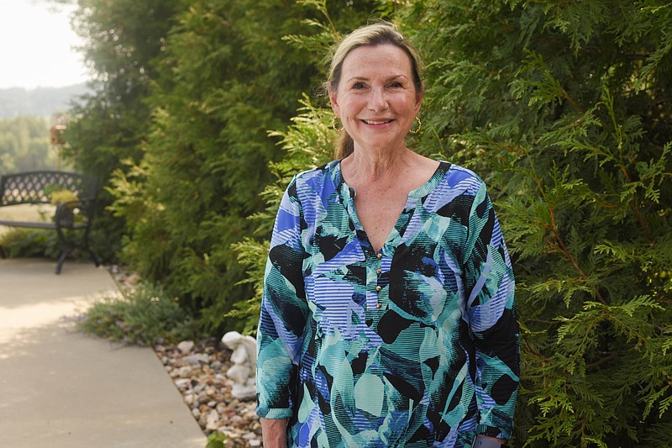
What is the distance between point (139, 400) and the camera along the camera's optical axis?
4641mm

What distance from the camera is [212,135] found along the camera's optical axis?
6.18m

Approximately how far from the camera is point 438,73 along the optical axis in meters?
2.87

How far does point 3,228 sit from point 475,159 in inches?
447

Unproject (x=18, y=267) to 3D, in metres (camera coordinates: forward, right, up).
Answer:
(9.23, -4.34, -0.60)

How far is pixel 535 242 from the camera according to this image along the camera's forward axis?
2.20m

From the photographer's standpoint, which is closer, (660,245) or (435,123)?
(660,245)

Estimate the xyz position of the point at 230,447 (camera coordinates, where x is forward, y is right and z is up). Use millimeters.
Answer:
(4062, -635, -1346)

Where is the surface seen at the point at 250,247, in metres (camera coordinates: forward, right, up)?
(3.62, -0.46, -0.13)

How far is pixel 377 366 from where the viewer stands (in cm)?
161

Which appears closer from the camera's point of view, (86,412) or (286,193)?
(286,193)

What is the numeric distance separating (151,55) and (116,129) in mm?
1245

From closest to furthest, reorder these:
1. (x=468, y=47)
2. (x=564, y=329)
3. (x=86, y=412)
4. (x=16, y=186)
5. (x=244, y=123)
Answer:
(x=564, y=329), (x=468, y=47), (x=86, y=412), (x=244, y=123), (x=16, y=186)

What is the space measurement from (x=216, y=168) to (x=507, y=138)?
3917mm

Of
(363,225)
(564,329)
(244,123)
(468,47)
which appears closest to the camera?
(363,225)

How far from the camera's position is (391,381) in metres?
1.61

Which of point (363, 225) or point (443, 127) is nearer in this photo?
point (363, 225)

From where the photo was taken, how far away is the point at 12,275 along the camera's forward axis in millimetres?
8656

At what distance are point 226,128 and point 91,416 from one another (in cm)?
262

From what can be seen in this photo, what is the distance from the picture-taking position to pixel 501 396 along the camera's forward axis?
1688 millimetres

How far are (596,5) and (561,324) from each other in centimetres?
109

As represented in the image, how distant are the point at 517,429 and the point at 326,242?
126 cm

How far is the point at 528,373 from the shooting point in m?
2.27
